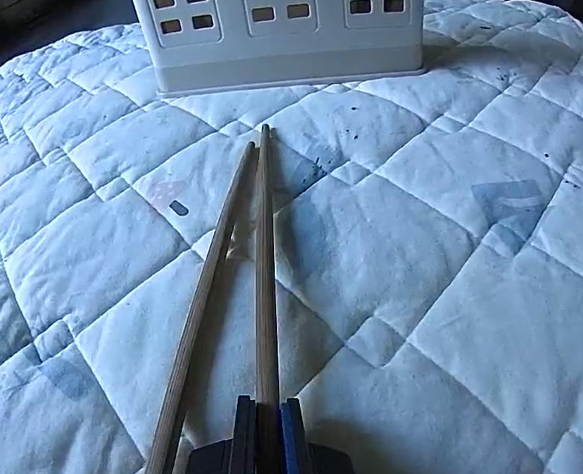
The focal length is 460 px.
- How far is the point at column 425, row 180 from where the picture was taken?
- roughly 21.1 cm
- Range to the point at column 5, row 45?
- roughly 71.6 cm
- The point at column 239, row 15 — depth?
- roughly 26.9 cm
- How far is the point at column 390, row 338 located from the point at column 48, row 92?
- roughly 38.2 cm
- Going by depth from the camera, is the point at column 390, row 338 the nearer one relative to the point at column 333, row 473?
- no
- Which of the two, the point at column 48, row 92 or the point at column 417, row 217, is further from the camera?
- the point at column 48, row 92
